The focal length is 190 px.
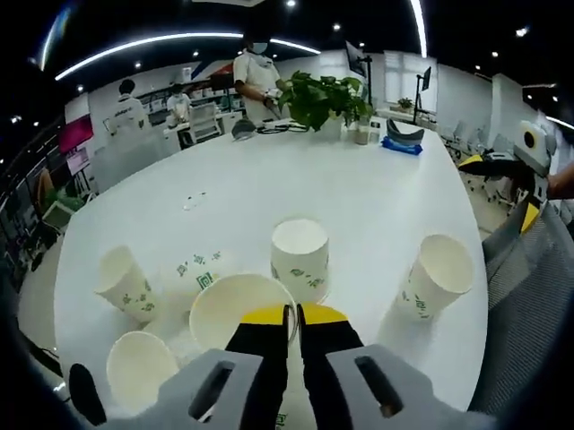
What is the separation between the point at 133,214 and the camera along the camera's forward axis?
37.3 centimetres

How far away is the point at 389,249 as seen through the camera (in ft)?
0.84

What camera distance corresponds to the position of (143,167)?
705mm

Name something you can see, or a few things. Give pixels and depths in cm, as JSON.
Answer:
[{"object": "tilted cup", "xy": [435, 275], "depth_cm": 12.1}, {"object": "upright cup", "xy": [299, 257], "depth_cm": 15.2}, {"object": "white table", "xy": [359, 196], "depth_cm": 37.8}, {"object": "paper cup", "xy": [241, 305], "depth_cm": 13.1}]

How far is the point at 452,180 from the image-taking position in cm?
44.4

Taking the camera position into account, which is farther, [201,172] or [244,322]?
[201,172]

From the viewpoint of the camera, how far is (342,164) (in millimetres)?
525

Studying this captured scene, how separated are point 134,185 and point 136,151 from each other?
10.87 inches

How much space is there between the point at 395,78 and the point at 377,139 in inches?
211.16

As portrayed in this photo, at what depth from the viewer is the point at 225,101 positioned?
11.174ft

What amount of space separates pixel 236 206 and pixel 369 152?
1.658ft

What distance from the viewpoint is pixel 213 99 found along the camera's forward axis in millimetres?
4283

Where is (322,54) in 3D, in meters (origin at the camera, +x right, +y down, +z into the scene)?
(0.962, -5.019, 4.283)

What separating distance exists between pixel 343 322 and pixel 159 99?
17.479 feet

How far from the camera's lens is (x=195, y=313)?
10.8 cm

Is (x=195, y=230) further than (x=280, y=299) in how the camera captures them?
Yes

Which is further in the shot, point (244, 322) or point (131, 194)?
point (131, 194)

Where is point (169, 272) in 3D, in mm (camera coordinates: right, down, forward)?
(-122, 58, 154)
